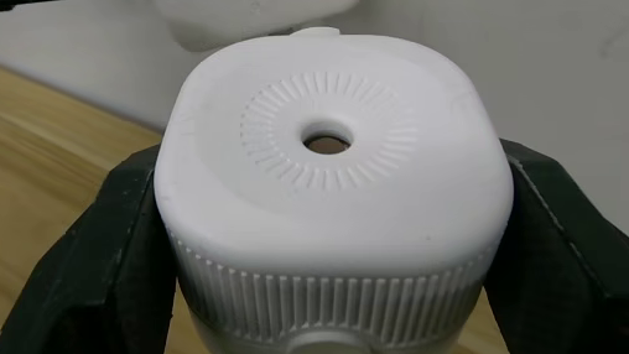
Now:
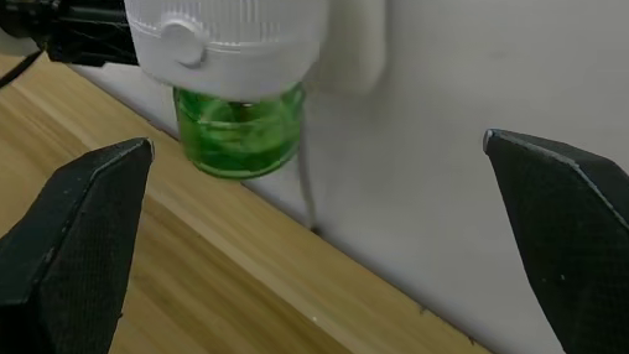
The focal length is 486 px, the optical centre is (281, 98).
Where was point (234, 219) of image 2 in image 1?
hidden
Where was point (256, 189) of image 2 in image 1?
hidden
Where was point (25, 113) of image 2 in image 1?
[11, 135]
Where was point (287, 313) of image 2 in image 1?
hidden
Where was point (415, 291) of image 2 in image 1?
hidden
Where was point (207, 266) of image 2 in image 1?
hidden
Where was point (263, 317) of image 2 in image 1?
hidden
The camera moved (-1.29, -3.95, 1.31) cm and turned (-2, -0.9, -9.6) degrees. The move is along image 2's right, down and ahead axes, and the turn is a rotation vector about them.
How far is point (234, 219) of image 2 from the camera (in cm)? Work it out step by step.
Same point in image 1: hidden, so can't triangulate
Estimated depth ≈ 37.4 cm
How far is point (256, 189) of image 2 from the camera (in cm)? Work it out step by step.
Same point in image 1: hidden, so can't triangulate
Estimated depth ≈ 39.9 cm
